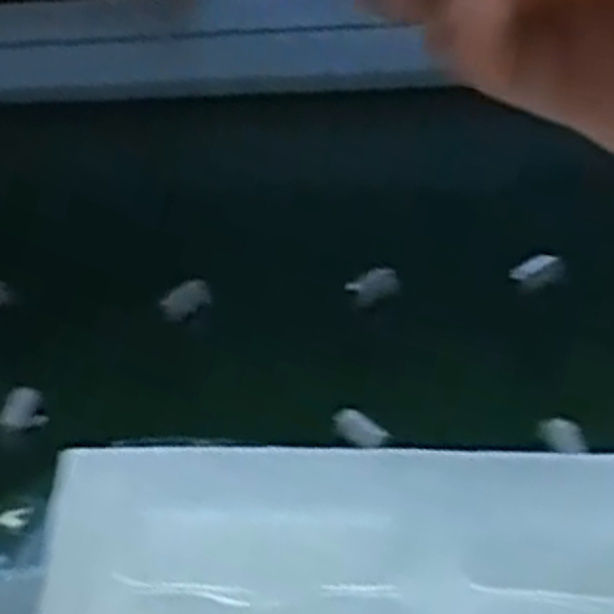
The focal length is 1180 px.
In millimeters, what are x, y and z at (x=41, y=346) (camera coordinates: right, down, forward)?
(-126, 18, 553)

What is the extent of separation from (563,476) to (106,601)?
14.8cm

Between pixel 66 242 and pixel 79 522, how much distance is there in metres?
0.243

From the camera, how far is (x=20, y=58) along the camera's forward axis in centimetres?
64.4

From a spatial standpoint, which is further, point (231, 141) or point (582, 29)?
point (231, 141)

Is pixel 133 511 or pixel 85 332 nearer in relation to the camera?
pixel 133 511

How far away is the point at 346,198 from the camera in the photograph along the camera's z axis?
0.611 meters

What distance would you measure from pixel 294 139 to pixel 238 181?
0.132 ft

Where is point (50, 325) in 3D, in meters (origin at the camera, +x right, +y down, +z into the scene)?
(-0.123, 0.008, 0.560)

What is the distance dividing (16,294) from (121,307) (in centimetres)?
5.2

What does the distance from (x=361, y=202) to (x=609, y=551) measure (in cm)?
28.0

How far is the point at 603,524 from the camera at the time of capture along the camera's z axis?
0.372 m

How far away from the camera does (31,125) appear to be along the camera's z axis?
2.078ft

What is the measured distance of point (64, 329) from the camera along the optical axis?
56.0cm

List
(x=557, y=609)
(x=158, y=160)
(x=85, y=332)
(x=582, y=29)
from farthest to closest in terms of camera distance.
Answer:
(x=158, y=160) → (x=85, y=332) → (x=557, y=609) → (x=582, y=29)

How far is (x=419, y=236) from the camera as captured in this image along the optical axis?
1.945ft

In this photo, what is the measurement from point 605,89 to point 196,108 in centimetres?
43.0

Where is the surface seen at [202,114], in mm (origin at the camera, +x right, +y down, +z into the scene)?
(-57, -105, 647)

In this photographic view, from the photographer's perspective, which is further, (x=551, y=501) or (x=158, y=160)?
(x=158, y=160)

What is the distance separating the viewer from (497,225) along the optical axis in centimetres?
58.9

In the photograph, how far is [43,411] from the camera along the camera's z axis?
1.706ft

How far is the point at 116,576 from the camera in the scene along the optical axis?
0.359 m

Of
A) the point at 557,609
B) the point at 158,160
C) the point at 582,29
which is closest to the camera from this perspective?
the point at 582,29
